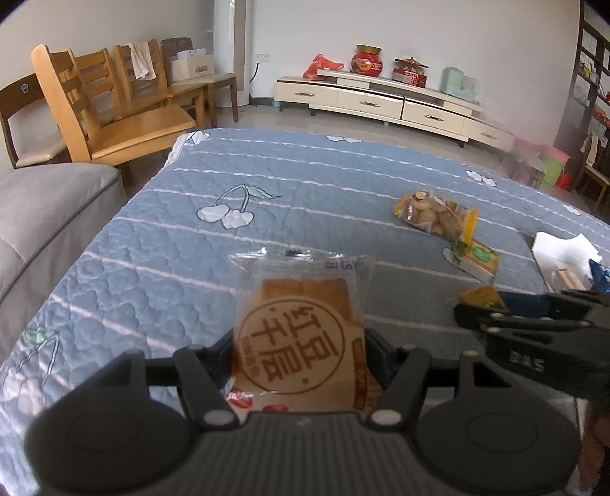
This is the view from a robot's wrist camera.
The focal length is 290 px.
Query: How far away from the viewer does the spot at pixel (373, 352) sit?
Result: 10.8 centimeters
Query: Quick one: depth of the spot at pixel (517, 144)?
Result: 191.2 centimeters
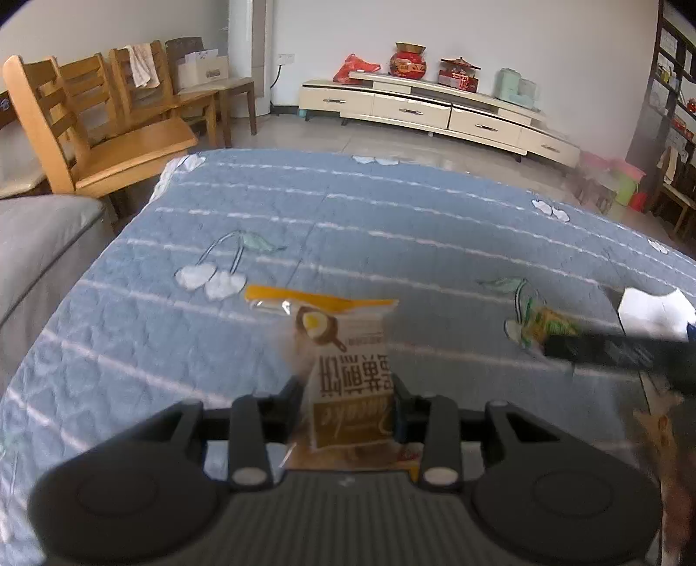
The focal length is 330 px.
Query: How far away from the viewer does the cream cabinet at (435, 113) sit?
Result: 197.7 centimeters
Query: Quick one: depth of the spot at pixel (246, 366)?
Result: 19.4 centimeters
